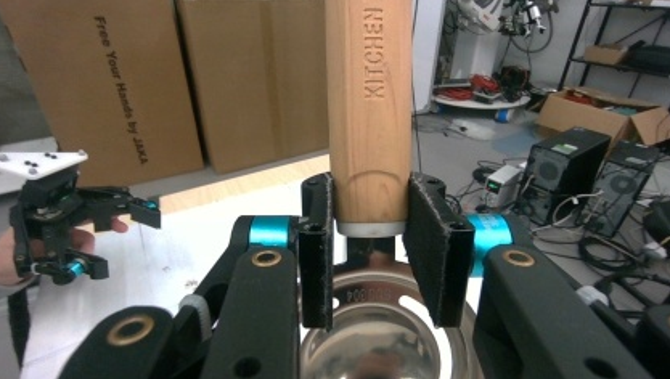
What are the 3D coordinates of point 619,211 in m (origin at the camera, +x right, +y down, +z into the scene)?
(1.169, 0.089, 1.427)

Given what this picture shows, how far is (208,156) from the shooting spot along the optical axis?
1964mm

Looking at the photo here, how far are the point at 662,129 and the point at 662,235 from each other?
61.82 inches

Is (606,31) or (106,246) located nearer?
(106,246)

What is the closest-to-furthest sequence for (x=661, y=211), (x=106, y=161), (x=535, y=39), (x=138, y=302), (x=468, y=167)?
(x=138, y=302) → (x=661, y=211) → (x=106, y=161) → (x=468, y=167) → (x=535, y=39)

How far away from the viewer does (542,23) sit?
8.286 feet

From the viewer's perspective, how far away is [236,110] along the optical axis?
1.866m

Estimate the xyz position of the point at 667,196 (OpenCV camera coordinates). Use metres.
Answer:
(1.577, 0.034, 1.651)

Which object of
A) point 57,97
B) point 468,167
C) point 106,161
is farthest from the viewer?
point 468,167

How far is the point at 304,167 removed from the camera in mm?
745

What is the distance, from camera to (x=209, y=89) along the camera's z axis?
1.752m

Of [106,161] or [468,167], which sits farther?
[468,167]

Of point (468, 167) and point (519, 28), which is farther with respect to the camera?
point (519, 28)

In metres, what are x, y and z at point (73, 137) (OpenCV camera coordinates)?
(-1.230, -0.245, 1.623)

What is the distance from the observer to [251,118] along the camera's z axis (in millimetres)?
1926

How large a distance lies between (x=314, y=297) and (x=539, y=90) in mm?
3265

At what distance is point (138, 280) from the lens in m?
0.449

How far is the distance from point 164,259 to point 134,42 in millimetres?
1518

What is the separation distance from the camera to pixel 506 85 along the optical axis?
280.9 cm

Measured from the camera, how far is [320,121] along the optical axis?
2170 millimetres

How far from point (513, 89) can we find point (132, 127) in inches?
106.95

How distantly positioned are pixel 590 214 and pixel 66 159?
5.839 ft

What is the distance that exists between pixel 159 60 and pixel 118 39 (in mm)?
184
